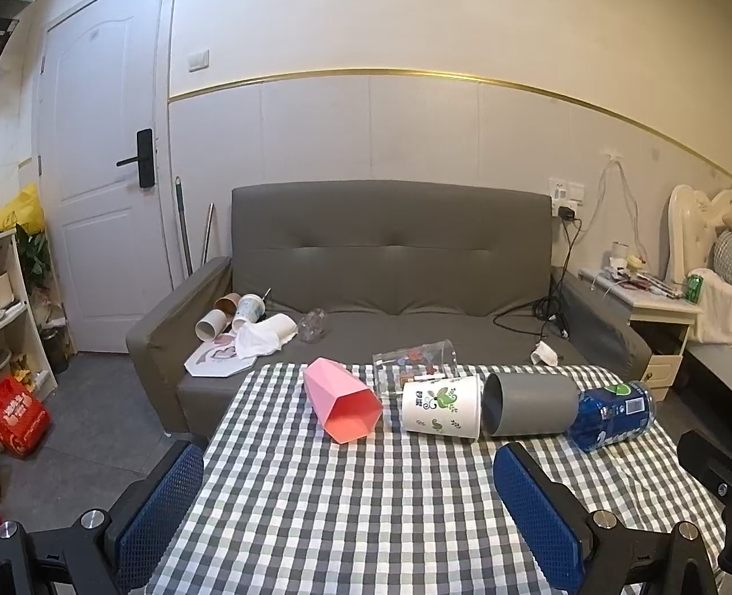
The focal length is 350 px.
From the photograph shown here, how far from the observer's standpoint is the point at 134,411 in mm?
1114

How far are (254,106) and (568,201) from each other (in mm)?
1255

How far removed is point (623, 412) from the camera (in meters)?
0.30

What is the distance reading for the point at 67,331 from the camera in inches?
57.43

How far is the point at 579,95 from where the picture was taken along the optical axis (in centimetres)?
107.3

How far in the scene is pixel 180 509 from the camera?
7.6 cm

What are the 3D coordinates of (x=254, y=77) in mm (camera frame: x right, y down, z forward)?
(-399, -851, 1103)

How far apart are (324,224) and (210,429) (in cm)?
75.3

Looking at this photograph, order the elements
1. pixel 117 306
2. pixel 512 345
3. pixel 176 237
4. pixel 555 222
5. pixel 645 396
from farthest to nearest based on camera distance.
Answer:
1. pixel 117 306
2. pixel 176 237
3. pixel 555 222
4. pixel 512 345
5. pixel 645 396

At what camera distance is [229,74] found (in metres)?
1.09

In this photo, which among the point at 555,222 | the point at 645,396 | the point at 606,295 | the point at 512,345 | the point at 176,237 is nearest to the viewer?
the point at 645,396

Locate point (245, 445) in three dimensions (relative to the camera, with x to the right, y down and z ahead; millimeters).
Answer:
(-130, 157, 340)

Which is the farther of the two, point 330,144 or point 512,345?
point 330,144

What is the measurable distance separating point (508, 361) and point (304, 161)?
963 millimetres

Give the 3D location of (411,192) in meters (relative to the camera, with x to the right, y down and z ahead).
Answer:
(0.156, -0.360, 1.165)

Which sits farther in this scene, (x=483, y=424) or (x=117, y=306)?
(x=117, y=306)

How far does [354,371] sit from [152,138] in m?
1.33

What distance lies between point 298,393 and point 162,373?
568 mm

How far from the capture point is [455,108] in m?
1.14

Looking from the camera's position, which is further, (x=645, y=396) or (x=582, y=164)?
(x=582, y=164)

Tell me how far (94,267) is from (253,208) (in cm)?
95.1

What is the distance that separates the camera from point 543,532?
6.8cm

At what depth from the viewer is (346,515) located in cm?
26.2
